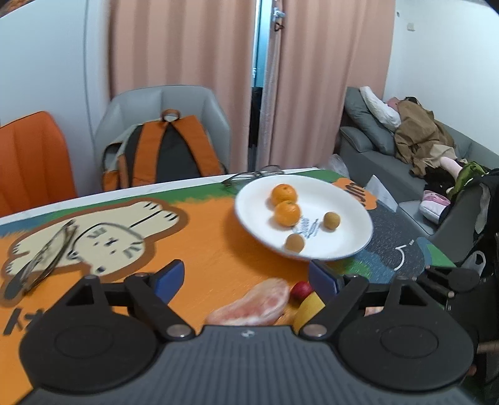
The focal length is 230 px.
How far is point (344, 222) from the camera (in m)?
0.350
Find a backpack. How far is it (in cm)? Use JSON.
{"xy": [163, 149], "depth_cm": 63.4}
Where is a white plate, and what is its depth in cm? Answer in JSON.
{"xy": [319, 197], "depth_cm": 39.3}
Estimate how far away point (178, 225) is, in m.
0.337
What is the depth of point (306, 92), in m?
1.569
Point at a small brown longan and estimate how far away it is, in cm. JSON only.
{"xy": [295, 242], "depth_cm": 28.2}
